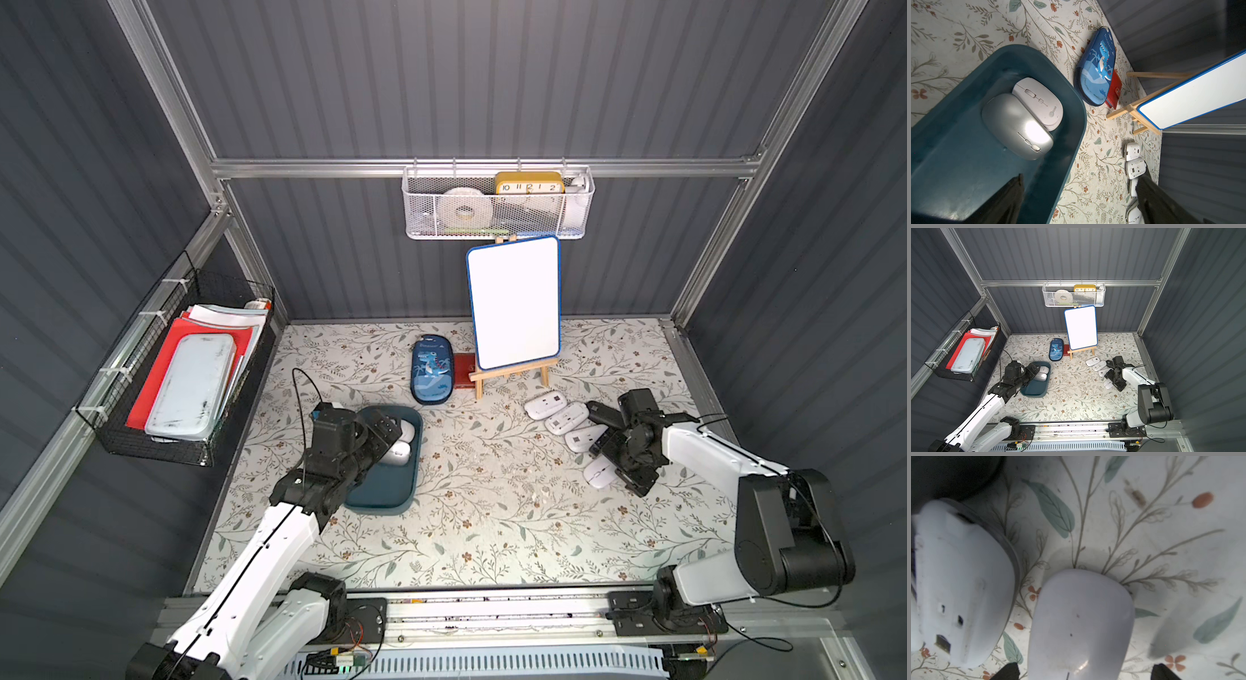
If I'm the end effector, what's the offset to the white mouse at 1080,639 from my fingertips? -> Looks like 0.2 in to the left, 1.0 in up and 0.0 in back.
